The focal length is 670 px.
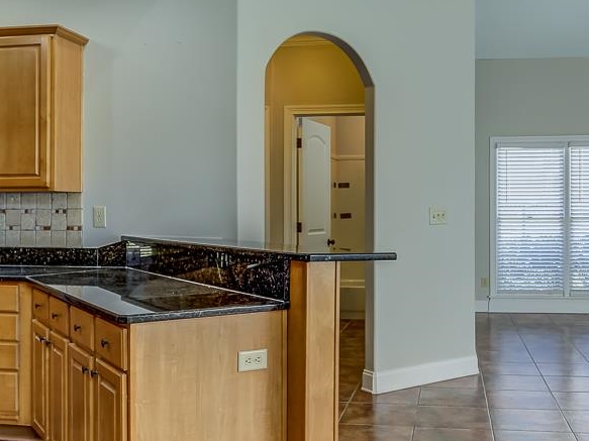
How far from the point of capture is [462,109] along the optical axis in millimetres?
4639

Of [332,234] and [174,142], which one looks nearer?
[174,142]

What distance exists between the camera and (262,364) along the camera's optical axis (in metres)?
2.46

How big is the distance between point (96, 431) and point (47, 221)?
203cm

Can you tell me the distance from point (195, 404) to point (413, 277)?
239 centimetres

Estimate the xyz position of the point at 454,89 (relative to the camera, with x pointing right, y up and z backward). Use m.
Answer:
(1.12, 0.91, -4.61)

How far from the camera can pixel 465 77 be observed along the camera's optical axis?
4642mm

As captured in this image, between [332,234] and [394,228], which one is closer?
[394,228]

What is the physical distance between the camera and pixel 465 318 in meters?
4.72

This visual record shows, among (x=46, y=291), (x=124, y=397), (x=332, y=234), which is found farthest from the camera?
(x=332, y=234)

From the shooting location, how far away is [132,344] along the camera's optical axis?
7.38 ft

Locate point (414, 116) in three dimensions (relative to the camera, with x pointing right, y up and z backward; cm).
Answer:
(81, 70, -446)

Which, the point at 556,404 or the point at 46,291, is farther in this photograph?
the point at 556,404

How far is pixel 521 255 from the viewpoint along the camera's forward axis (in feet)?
24.7

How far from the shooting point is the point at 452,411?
391cm

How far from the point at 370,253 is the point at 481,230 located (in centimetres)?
536

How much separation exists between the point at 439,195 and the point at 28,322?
2.64m

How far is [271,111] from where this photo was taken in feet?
21.0

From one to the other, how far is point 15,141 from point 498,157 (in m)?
5.33

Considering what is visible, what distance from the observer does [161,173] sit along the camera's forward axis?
4028 mm

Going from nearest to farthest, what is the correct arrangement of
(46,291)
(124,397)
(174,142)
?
(124,397) → (46,291) → (174,142)

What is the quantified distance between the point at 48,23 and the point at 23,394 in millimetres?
2187

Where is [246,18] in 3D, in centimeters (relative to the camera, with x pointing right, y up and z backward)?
(-26, 114, -386)
